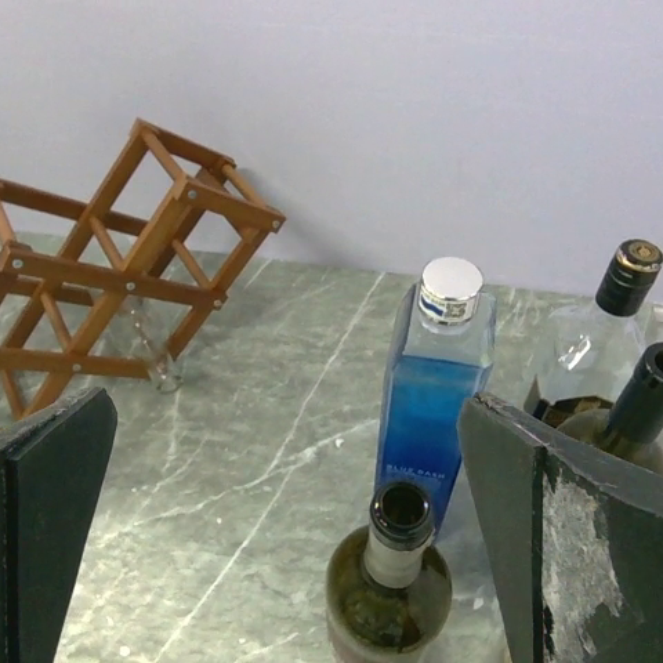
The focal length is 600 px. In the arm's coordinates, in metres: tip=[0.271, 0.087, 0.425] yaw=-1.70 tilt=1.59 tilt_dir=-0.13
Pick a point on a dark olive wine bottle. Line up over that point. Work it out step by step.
Dark olive wine bottle: pixel (622, 428)
Going straight down, the gripper lands: below the image
Offset right in the image: about 0.179 m
Offset up in the image: about 0.101 m
Image right, in the arm's axes = (cos(yaw), sin(yaw)) = (cos(-1.70), sin(-1.70)) = (-0.129, -0.992)
Image up, in the arm's axes = (-sin(yaw), cos(yaw)) = (0.992, -0.129)
Move = offset right * image right + offset up * image up = 0.179 * (-0.129, -0.992) + 0.101 * (0.992, -0.129) = (0.077, -0.191) m
Goal = tip + move = (0.271, 0.087) + (0.077, -0.191) = (0.348, -0.104) m
Distance to move = sqrt(0.077^2 + (-0.191)^2) = 0.206 m
Lined up to begin with (within 0.02 m)? 0.206 >= 0.02, so no
